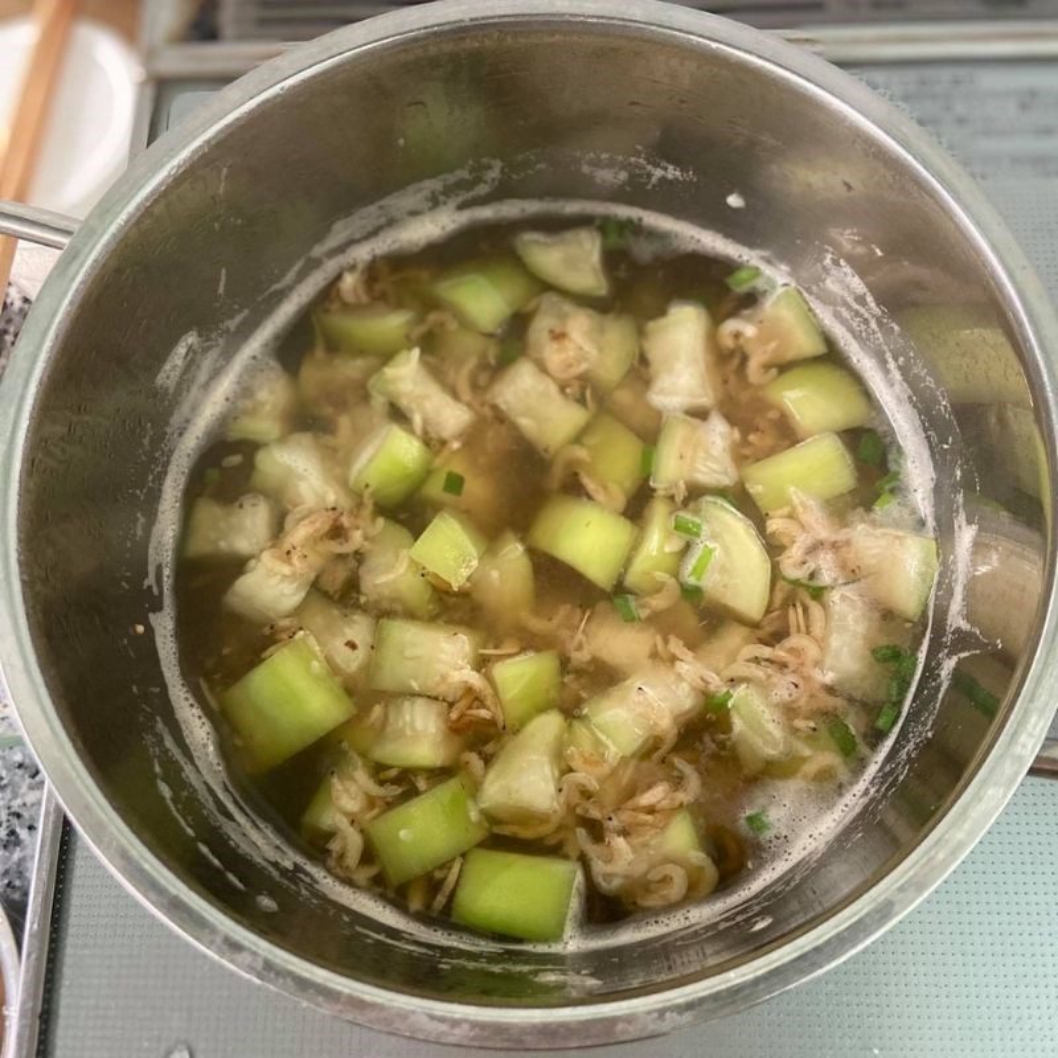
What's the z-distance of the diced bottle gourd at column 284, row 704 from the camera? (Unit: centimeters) about 34.4 centimeters
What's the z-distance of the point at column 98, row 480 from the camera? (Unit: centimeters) about 34.4 centimeters
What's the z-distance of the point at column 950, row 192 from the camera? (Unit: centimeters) about 32.0 centimeters
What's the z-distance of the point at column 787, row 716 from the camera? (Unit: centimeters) about 35.2 centimeters
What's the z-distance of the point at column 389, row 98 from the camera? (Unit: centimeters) about 34.7 centimeters
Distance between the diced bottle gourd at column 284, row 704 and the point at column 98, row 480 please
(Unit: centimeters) about 6.5 centimeters
